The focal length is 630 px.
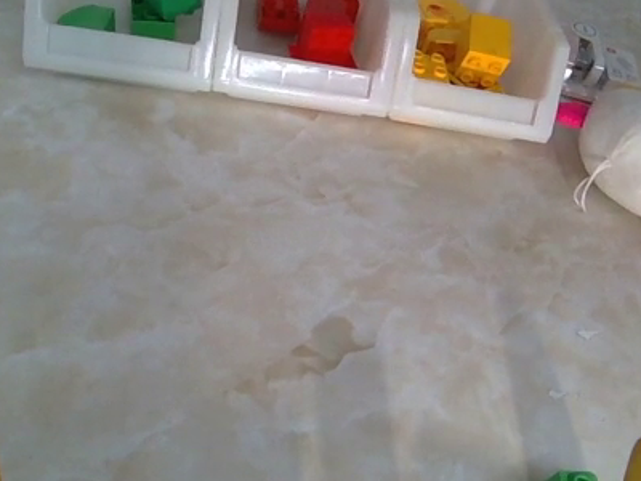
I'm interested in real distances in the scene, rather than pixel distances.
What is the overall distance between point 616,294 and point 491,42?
19.8cm

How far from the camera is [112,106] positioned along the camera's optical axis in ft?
1.396

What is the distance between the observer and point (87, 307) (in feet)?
1.071

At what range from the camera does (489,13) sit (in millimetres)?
555

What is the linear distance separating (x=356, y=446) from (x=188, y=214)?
16.8 centimetres

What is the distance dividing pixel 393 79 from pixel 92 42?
19.9 centimetres

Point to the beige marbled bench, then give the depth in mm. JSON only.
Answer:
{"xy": [124, 247], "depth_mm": 354}

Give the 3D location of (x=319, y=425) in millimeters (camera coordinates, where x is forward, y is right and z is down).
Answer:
(312, 0, 91)

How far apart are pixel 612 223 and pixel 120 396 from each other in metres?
0.350

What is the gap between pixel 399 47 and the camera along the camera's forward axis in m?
0.424

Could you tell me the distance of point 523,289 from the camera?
1.296 feet

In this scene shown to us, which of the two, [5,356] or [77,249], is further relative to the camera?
[77,249]

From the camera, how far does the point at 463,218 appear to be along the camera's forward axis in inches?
16.75

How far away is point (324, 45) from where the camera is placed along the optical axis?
0.441 m

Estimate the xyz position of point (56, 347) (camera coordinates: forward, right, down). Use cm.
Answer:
(30.9, -13.1, 5.3)

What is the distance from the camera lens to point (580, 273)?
415 mm

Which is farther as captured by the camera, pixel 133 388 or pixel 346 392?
pixel 346 392

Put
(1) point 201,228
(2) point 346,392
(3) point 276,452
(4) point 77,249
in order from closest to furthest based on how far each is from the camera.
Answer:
(3) point 276,452 → (2) point 346,392 → (4) point 77,249 → (1) point 201,228
